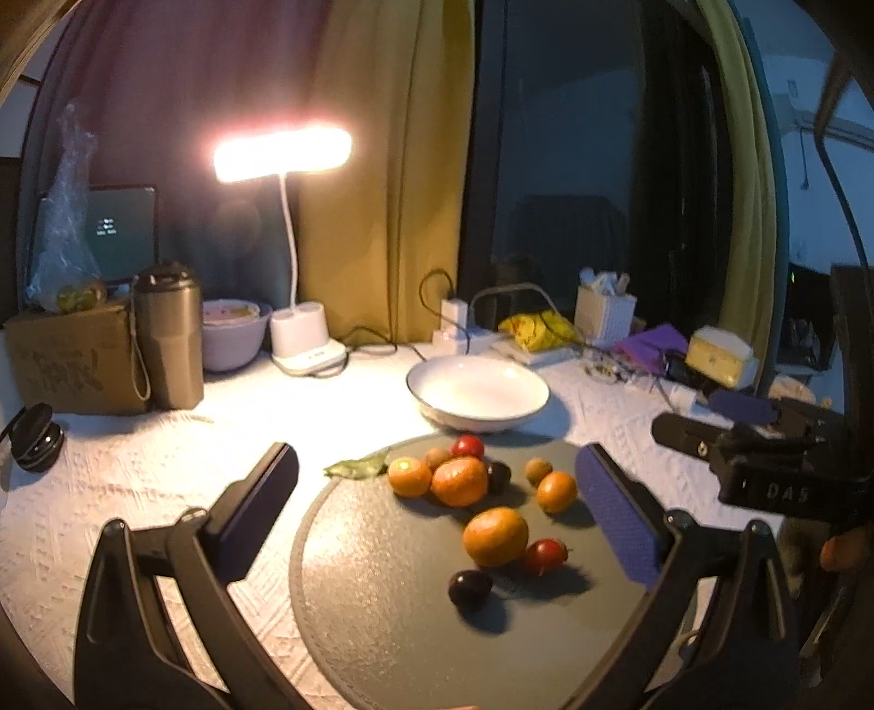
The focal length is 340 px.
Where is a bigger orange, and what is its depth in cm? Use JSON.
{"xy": [459, 481], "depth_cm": 23.0}
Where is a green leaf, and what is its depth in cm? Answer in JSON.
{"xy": [371, 467], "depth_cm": 28.1}
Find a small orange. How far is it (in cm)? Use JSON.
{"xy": [556, 491], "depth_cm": 23.1}
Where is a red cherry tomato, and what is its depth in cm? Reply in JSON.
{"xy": [544, 555], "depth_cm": 17.6}
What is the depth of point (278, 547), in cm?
18.8
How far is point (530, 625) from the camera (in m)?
0.147
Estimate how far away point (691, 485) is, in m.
0.257
